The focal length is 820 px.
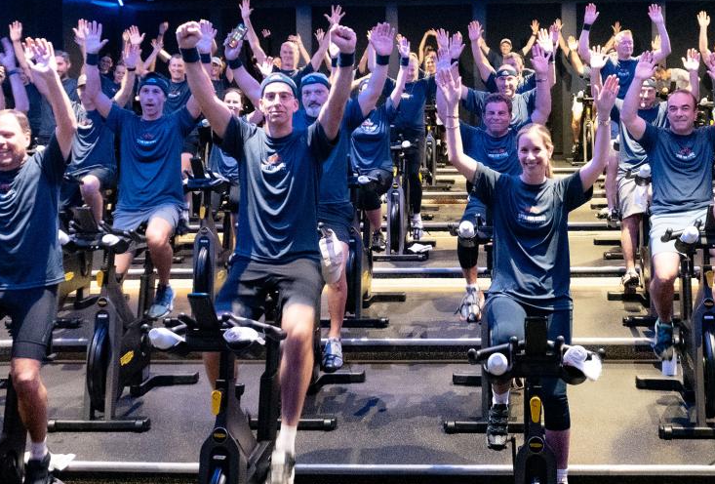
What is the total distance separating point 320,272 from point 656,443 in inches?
68.0

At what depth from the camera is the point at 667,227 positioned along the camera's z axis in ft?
15.6

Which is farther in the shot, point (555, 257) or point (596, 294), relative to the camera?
point (596, 294)

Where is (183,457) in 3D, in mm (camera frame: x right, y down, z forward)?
(-779, 968, 3774)

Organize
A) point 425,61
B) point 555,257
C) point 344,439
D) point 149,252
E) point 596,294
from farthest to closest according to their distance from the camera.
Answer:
1. point 425,61
2. point 596,294
3. point 149,252
4. point 344,439
5. point 555,257

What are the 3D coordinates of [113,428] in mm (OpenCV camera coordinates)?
(-1187, 912, 4111)

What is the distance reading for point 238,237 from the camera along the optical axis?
3.54m

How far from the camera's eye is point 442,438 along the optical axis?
3882 millimetres

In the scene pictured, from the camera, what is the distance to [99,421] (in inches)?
164

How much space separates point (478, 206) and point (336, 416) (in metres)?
1.88

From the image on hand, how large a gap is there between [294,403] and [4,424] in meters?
1.16

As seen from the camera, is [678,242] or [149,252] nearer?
[678,242]

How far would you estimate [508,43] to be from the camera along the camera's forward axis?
11.3 m

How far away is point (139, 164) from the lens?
533 cm

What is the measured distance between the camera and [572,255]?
6988 millimetres

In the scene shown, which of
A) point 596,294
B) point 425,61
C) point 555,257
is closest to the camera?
point 555,257

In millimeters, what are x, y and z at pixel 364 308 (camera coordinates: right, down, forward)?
(50, 470, 5804)

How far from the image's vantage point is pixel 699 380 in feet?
12.4

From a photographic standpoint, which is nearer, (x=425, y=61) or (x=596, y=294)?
(x=596, y=294)

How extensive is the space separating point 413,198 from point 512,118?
140 centimetres

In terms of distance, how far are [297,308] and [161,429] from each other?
1.34 metres

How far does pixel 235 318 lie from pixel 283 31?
14368 millimetres

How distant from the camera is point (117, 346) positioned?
4.22m
